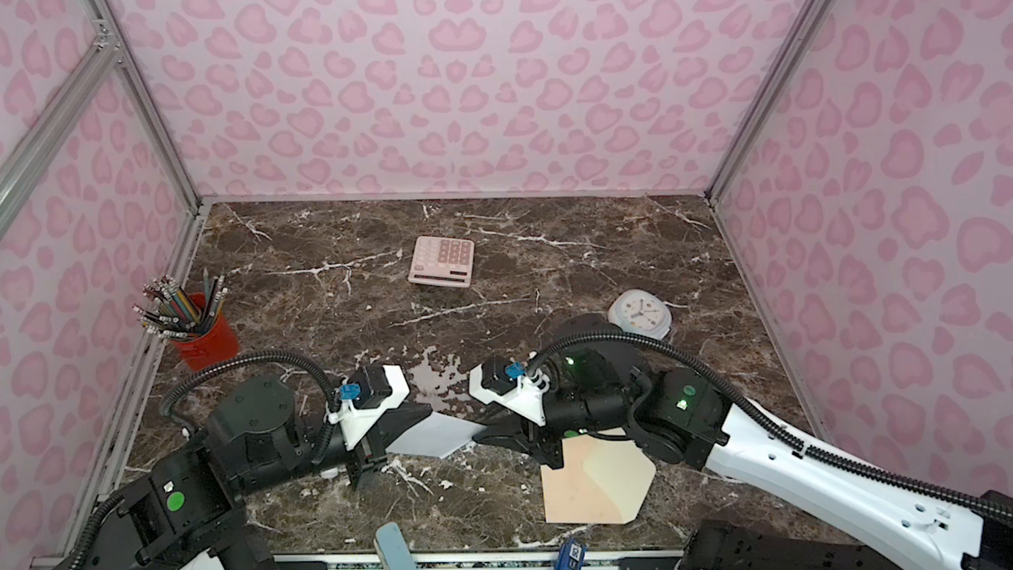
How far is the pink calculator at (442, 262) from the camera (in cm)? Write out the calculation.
Opposite edges: (410, 262), (475, 262)
True size ≈ 13.0 cm
Size in the image = 475 - 410 = 65 px
Focal length ≈ 550 px
Depth = focal length × true size / size in the image = 550 × 13.0 / 65 = 110.0 cm
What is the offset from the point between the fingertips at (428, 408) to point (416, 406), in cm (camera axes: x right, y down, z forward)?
-1.3, -0.7, -1.7
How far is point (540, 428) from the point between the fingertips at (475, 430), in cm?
10.6
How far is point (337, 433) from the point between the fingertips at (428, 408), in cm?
11.4
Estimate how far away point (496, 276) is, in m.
1.098
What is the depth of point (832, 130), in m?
0.925
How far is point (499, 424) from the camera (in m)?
0.633
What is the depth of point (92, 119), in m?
0.939
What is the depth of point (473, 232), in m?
1.167
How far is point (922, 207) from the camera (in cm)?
76.6
